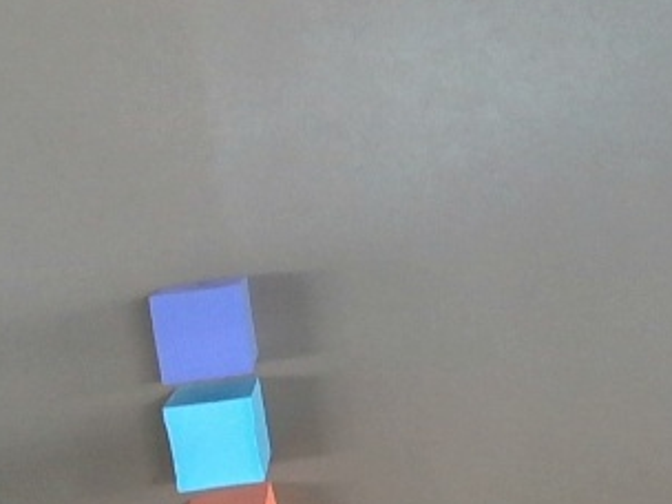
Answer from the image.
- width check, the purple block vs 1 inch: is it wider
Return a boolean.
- true
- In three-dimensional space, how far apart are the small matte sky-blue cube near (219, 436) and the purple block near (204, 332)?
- 3 inches
